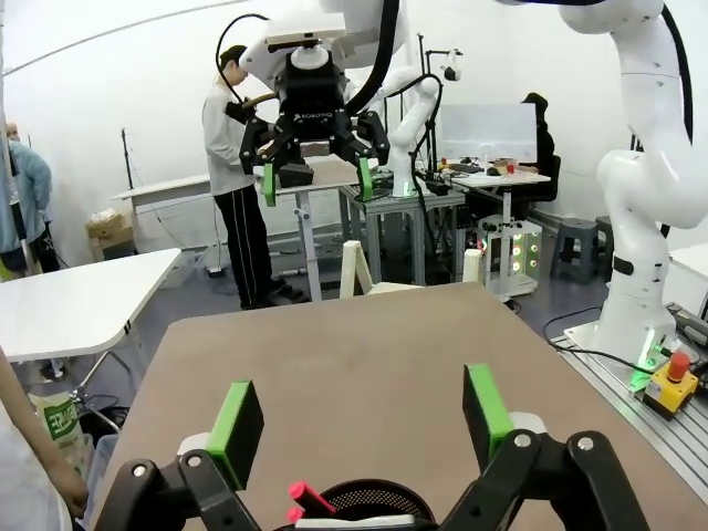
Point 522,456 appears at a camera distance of 8.9 centimeters.
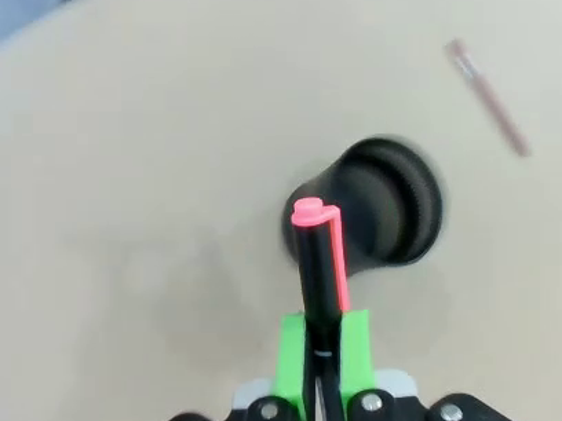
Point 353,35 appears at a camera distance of 44.0 centimeters.
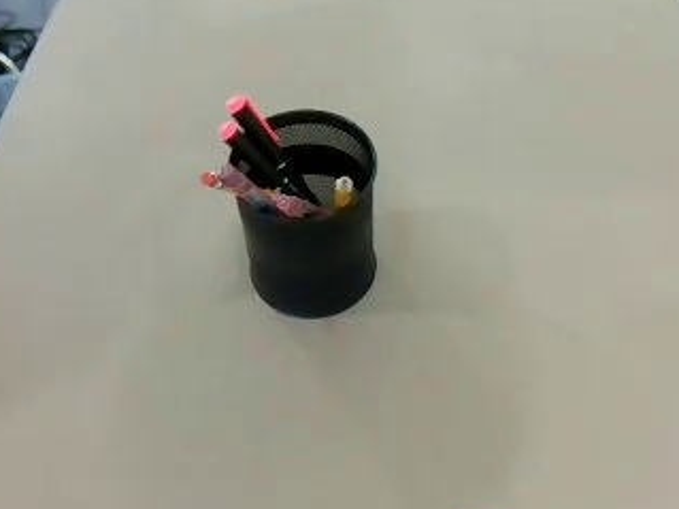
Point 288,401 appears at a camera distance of 45.1 centimeters.
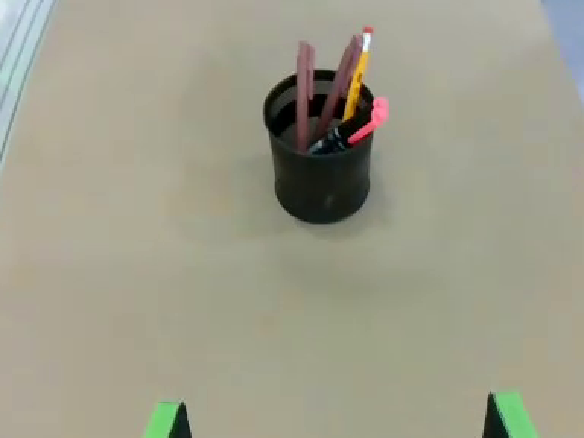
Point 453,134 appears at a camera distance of 50.2 centimeters.
